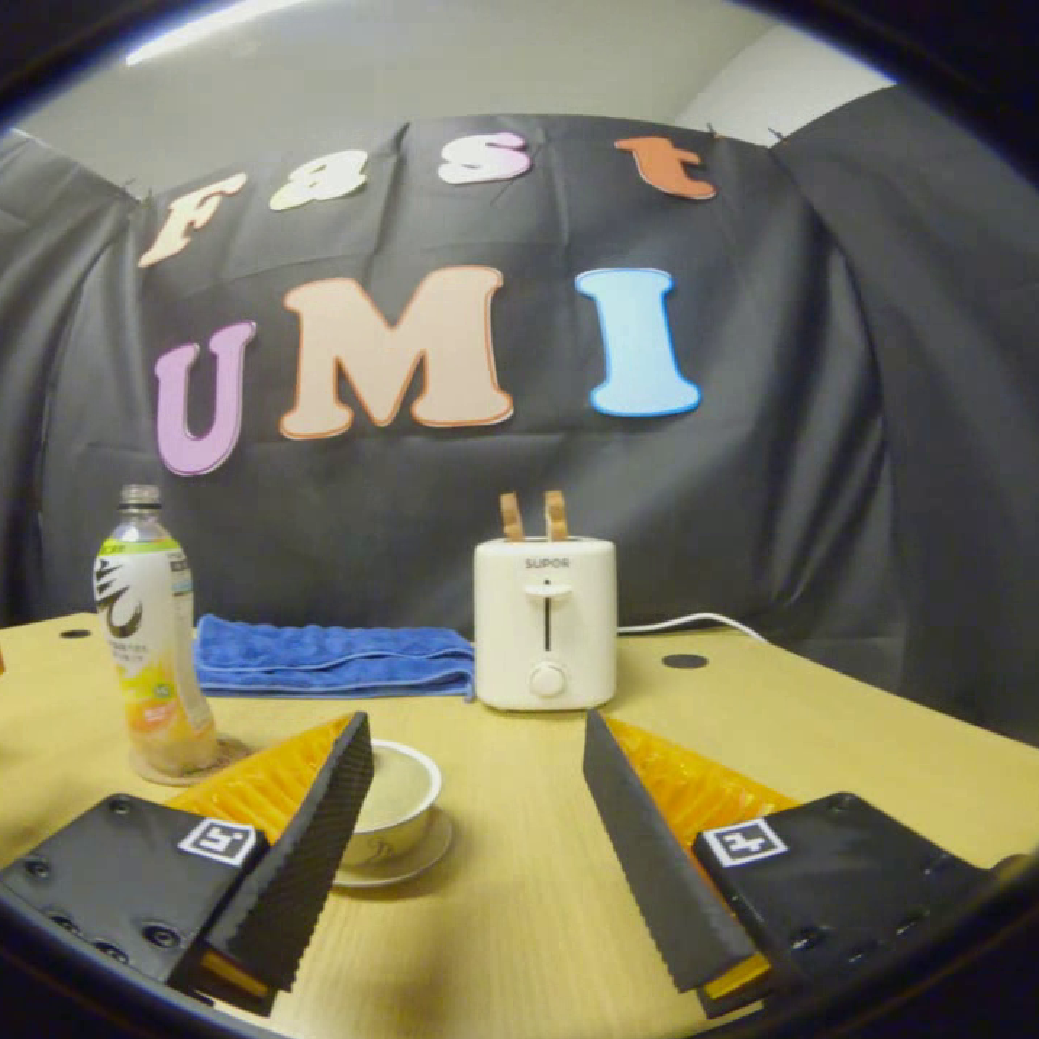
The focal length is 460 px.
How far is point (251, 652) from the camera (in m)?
0.49
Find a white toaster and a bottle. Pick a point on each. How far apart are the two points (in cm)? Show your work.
White toaster: at (544, 577), depth ≈ 41.5 cm
Bottle: at (138, 577), depth ≈ 22.9 cm
Offset in the image plane ≈ 26.9 cm
Depth offset = 41.5 - 22.9 = 18.6 cm
Straight-line distance = sqrt(offset in the image plane^2 + depth offset^2) = sqrt(26.9^2 + 18.6^2) = 32.7 cm
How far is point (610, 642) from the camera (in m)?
0.42
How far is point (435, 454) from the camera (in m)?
0.75
